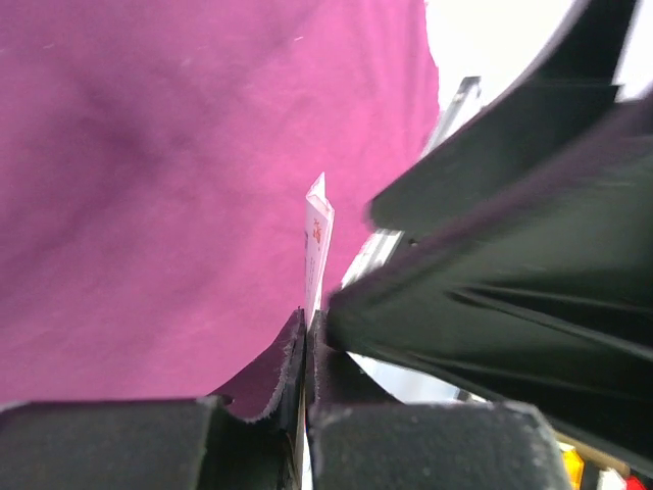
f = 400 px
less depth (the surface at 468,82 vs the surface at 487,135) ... surface at 487,135
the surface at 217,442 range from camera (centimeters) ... 4
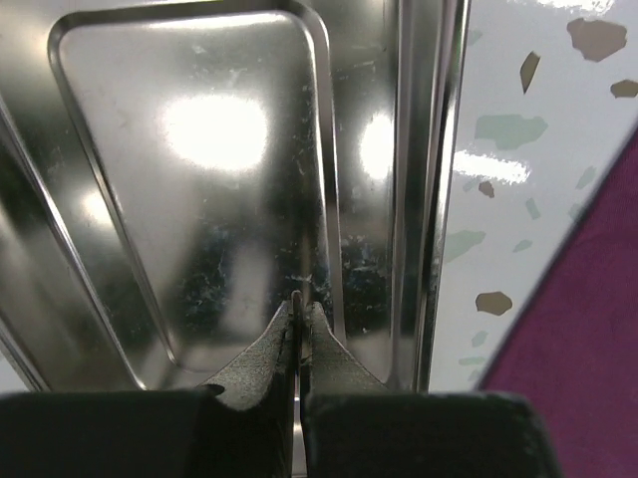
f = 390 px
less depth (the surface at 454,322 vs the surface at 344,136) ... surface at 344,136
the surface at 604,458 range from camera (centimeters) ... 25
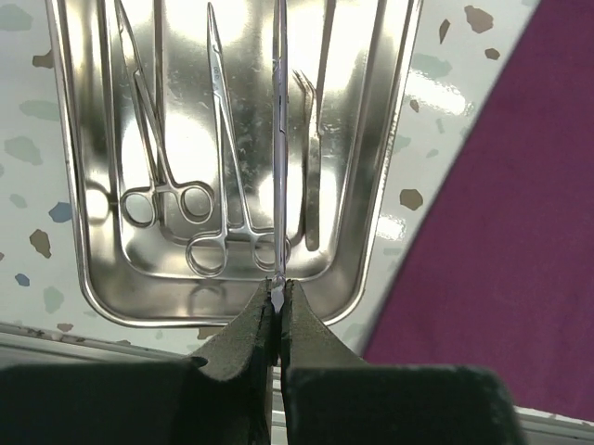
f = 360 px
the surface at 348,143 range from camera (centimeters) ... 23
